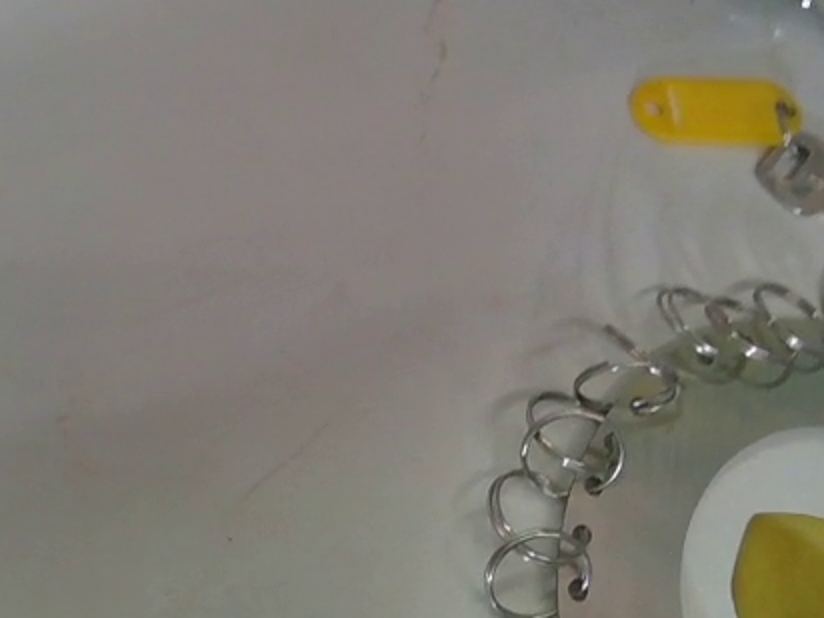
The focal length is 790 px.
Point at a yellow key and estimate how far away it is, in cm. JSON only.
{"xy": [671, 107], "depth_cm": 22.3}
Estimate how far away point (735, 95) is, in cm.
22.6
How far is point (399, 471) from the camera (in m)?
0.18
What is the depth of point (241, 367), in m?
0.19
